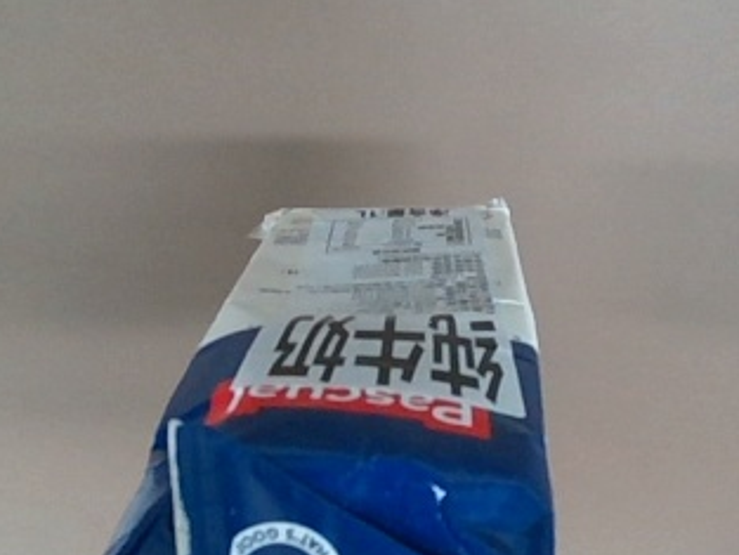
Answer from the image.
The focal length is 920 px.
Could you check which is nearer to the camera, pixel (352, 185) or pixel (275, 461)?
pixel (275, 461)
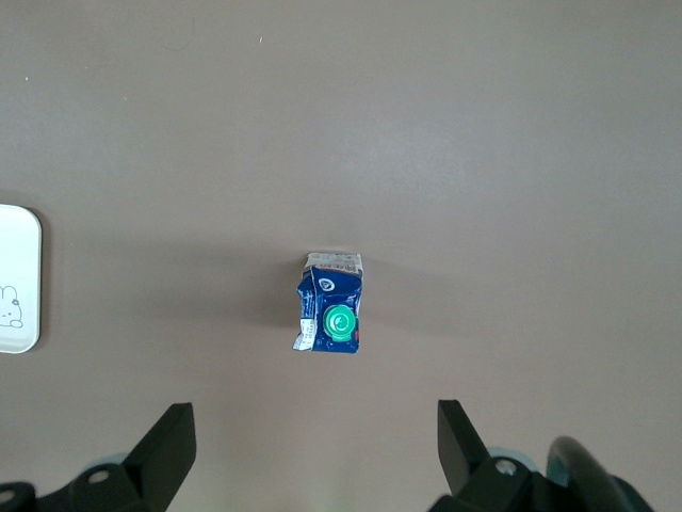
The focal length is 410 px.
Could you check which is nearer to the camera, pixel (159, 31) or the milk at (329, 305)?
milk at (329, 305)
